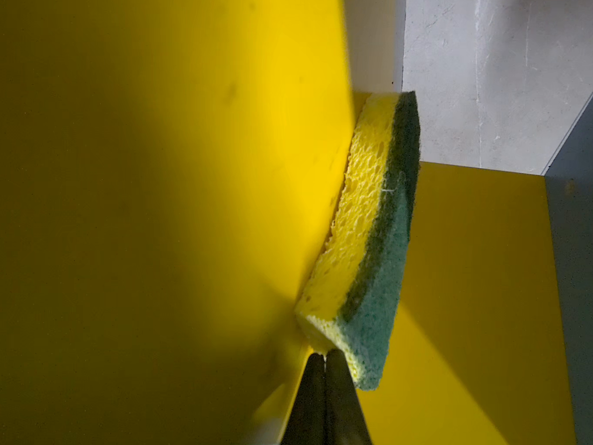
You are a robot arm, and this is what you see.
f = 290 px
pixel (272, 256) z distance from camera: 6.8cm
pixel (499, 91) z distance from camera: 35.0cm
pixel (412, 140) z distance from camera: 11.0cm
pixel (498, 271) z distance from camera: 18.1cm
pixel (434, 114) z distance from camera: 41.2cm
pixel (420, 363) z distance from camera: 17.0cm
